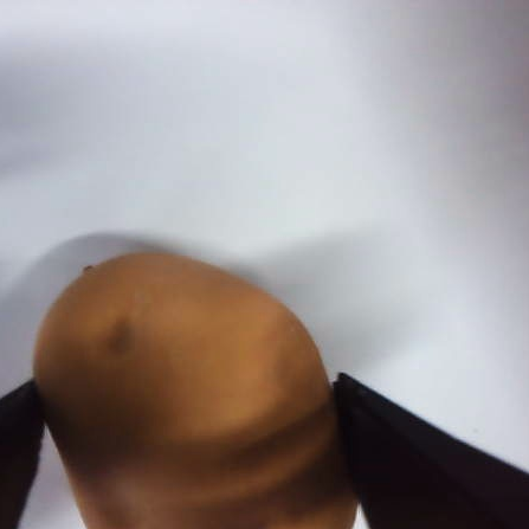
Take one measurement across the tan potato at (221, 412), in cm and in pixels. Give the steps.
Physical size ≈ 6.1 cm
Opposite edges: (59, 449), (330, 388)
Size in pixels = √((330 - 59)² + (449 - 388)²) = 278 px
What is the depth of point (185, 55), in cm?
18.2
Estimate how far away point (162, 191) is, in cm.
17.9
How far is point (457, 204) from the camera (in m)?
0.191
